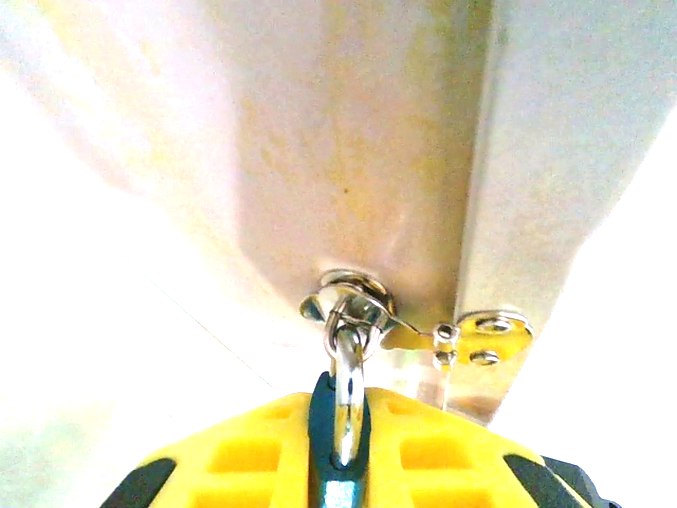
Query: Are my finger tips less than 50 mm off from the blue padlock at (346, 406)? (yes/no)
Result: yes
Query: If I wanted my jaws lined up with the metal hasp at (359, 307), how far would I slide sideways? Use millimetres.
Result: right: 4 mm
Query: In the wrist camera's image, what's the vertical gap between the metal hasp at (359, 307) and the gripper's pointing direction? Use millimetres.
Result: up: 33 mm
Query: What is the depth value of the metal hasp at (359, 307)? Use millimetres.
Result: about 71 mm
